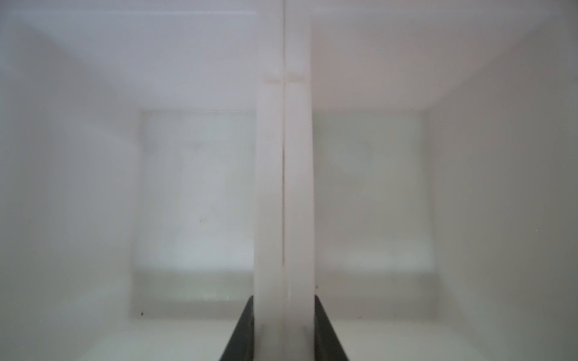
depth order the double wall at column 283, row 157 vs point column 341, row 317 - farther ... point column 341, row 317
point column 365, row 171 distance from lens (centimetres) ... 16
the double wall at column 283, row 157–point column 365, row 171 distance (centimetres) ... 10
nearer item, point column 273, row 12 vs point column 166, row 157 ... point column 273, row 12
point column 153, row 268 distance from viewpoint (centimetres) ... 15
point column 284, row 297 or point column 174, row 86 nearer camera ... point column 284, row 297
